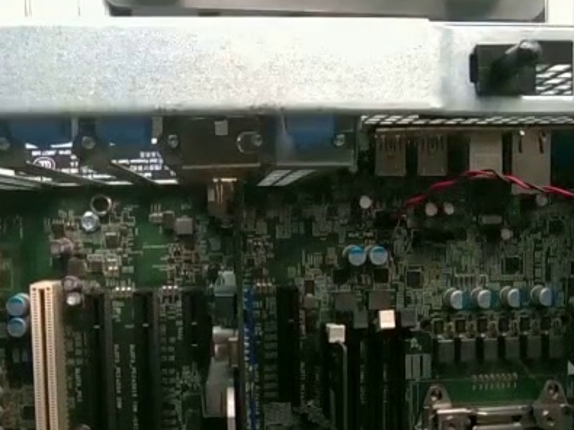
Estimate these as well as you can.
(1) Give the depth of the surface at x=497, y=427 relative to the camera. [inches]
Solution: 10.1 in
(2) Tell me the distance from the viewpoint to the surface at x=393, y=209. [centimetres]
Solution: 25.5 cm
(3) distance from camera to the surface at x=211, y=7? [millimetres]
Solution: 268 mm
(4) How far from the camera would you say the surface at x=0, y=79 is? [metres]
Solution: 0.095 m
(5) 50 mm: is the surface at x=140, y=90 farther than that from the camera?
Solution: yes
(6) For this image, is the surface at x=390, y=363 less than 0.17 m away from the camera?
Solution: no
